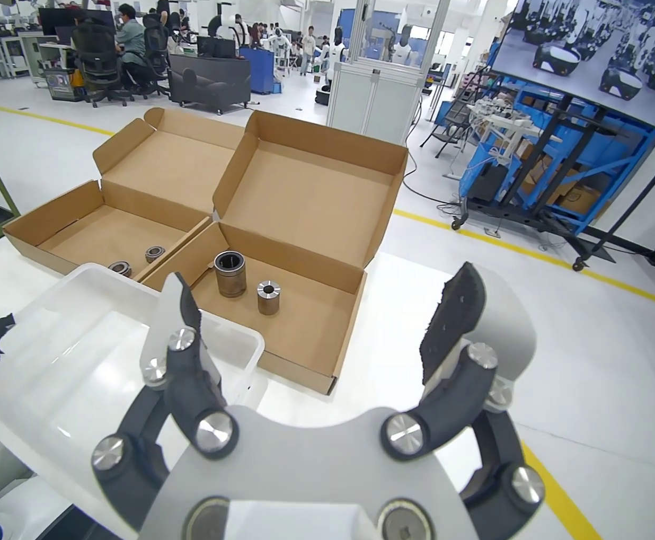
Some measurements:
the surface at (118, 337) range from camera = 0.38 meters.
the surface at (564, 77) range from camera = 1.39 meters.
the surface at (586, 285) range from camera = 1.69 meters.
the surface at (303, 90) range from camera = 5.01 meters.
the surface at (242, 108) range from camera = 3.58 meters.
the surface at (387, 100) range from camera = 2.53 meters.
